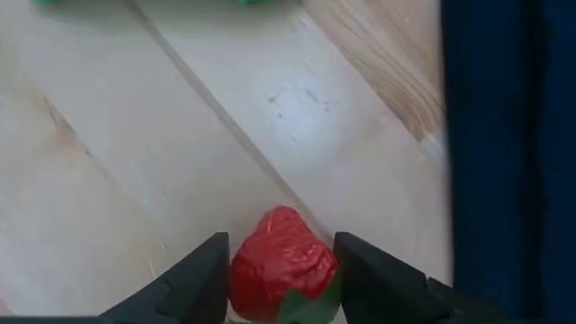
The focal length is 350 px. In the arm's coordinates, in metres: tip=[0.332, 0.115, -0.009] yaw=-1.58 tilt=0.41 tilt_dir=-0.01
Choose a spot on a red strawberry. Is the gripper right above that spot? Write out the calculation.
Red strawberry: at (285, 260)
Where the gripper would land: (283, 245)
Gap right in the picture ≈ -0.002 m
Gap up in the picture ≈ -0.002 m
Picture right, in the arm's axes = (cos(yaw), sin(yaw)) = (cos(-1.58), sin(-1.58)) = (-0.009, -1.000)
Picture up, in the arm's axes = (-sin(yaw), cos(yaw)) = (1.000, -0.009)
Move = gap right × picture right + gap up × picture up = -0.002 × (-0.009, -1.000) + (-0.002) × (1.000, -0.009) = (-0.002, 0.002) m
Target = tip + move = (0.332, 0.115) + (-0.002, 0.002) = (0.330, 0.117) m
Length of the move = √((-0.002)² + 0.002²) = 0.003 m
Lined up (within 0.02 m)? 0.003 < 0.02, so yes
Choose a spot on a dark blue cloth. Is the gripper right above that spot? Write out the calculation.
Dark blue cloth: at (519, 30)
Where the gripper would land: (283, 245)
Gap right in the picture ≈ 0.079 m
Gap up in the picture ≈ 0.071 m
Picture right, in the arm's axes = (cos(yaw), sin(yaw)) = (cos(-1.58), sin(-1.58)) = (-0.009, -1.000)
Picture up, in the arm's axes = (-sin(yaw), cos(yaw)) = (1.000, -0.009)
Move = gap right × picture right + gap up × picture up = 0.079 × (-0.009, -1.000) + 0.071 × (1.000, -0.009) = (0.070, -0.080) m
Target = tip + move = (0.332, 0.115) + (0.070, -0.080) = (0.402, 0.035) m
Length of the move = √(0.070² + (-0.080)²) = 0.106 m
Lined up (within 0.02 m)? 0.106 ≥ 0.02, so no
